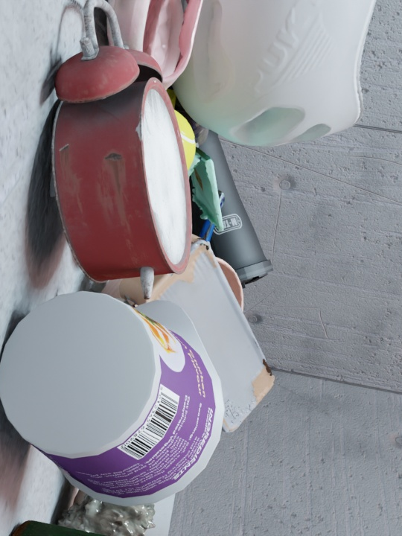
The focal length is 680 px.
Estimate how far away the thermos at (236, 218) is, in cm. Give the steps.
Edge pixels: (198, 138), (257, 279)
Real size across the view: about 20.9 cm
Apparent size = sqrt((257 - 198)^2 + (279 - 138)^2) = 153 px
Distance = focal length * real size / apparent size = 680 * 20.9 / 153 = 92.9 cm
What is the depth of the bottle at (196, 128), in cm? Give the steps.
Edge pixels: (170, 87), (204, 143)
Real size across the view: about 7.8 cm
Apparent size = sqrt((204 - 170)^2 + (143 - 87)^2) = 66 px
Distance = focal length * real size / apparent size = 680 * 7.8 / 66 = 80.4 cm
